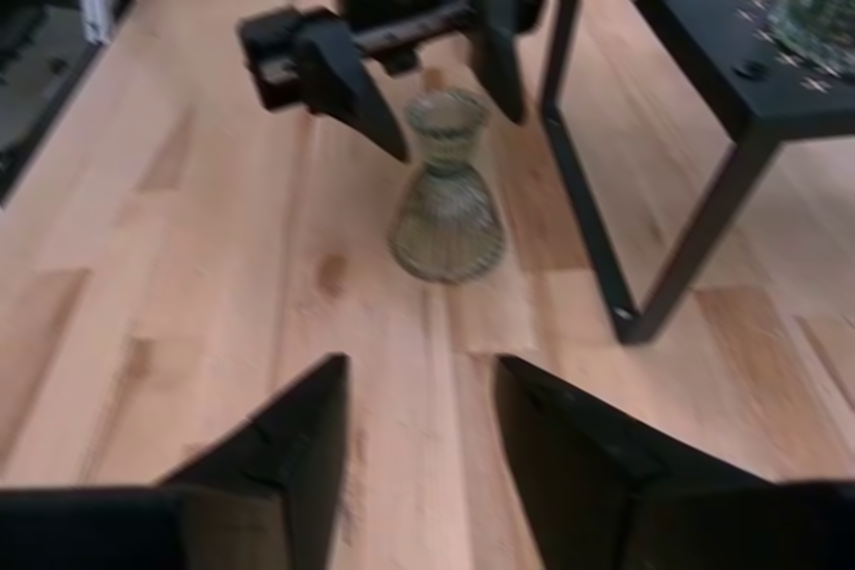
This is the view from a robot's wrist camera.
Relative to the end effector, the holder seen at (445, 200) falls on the right.
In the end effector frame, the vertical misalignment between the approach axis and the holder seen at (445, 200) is 0.3 cm up.
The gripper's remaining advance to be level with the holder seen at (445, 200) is 17.7 cm.
